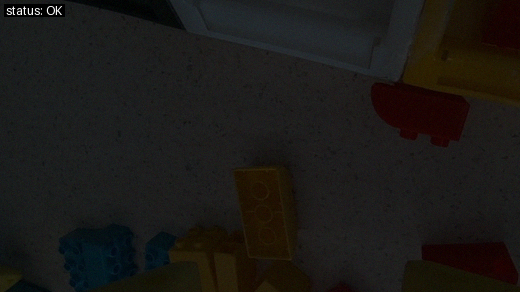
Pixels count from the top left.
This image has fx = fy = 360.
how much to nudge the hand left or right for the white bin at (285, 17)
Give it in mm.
Left: 7 mm

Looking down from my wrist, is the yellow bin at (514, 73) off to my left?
No

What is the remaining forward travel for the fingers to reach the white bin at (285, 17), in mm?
113 mm

